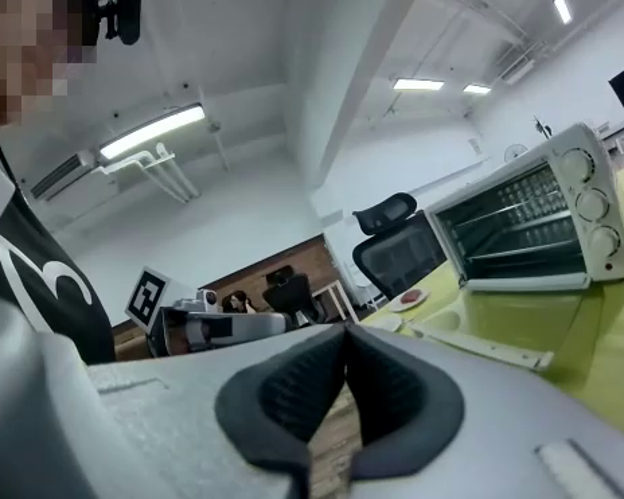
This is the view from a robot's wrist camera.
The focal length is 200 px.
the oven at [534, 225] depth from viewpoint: 0.364 m
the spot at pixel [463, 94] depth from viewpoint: 3.248 m
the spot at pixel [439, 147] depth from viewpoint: 3.736 m
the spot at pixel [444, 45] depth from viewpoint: 1.954 m
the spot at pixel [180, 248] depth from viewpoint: 3.030 m
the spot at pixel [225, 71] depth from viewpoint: 1.821 m
